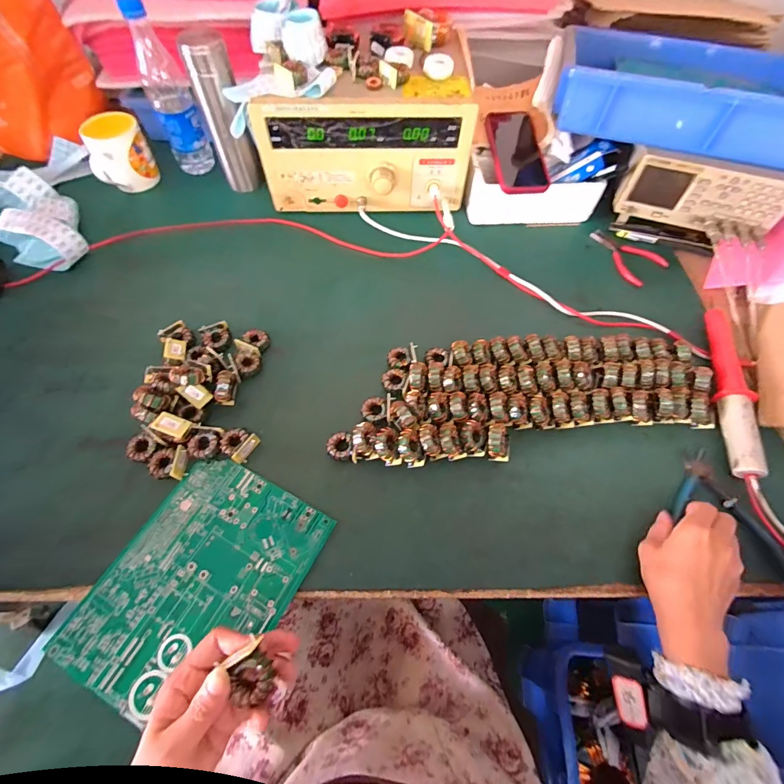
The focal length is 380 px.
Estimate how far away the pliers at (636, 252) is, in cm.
62.5
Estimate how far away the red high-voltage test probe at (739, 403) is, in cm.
48.9
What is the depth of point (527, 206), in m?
0.614
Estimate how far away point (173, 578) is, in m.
0.379
